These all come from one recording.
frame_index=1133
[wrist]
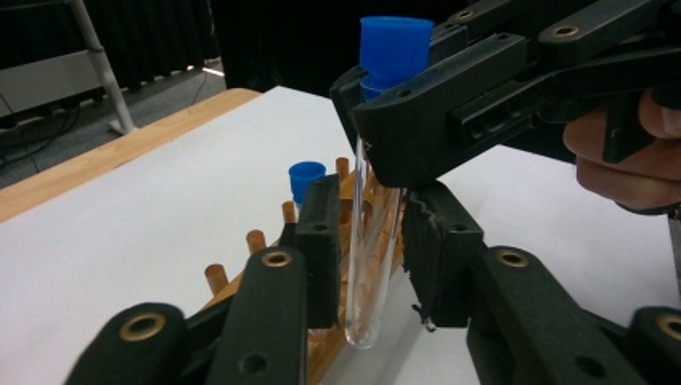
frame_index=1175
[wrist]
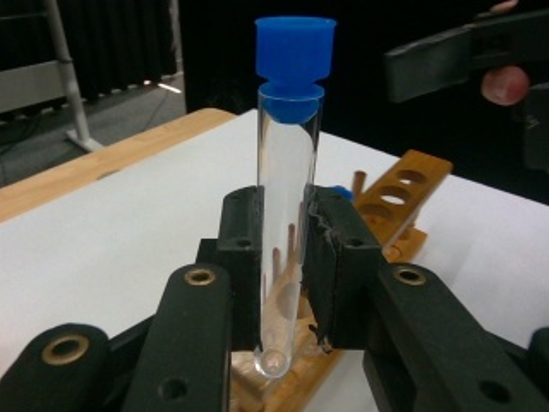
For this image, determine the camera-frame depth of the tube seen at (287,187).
7.6 centimetres

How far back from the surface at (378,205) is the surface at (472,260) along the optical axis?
9.6 centimetres

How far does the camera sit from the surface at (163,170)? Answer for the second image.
42.4 centimetres

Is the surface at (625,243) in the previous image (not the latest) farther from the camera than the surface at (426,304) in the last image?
yes

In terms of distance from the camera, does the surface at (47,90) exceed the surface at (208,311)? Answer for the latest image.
yes

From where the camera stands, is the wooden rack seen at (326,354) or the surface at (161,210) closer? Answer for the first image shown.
the wooden rack seen at (326,354)

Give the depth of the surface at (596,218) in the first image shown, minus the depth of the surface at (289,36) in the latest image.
26.1 centimetres

